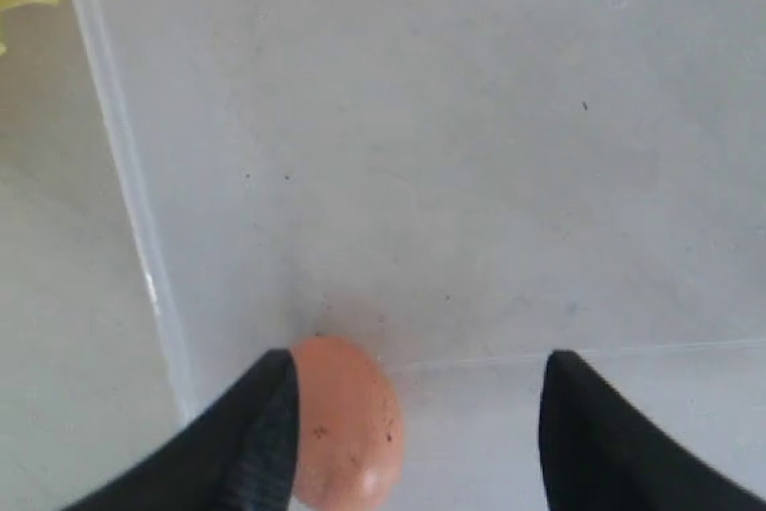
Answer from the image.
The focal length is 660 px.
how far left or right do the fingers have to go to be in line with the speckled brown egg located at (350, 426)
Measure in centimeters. left: 2.1 centimeters
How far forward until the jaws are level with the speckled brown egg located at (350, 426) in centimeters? around 5.9 centimeters
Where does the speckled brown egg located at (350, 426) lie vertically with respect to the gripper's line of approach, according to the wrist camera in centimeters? down: 5.2 centimeters
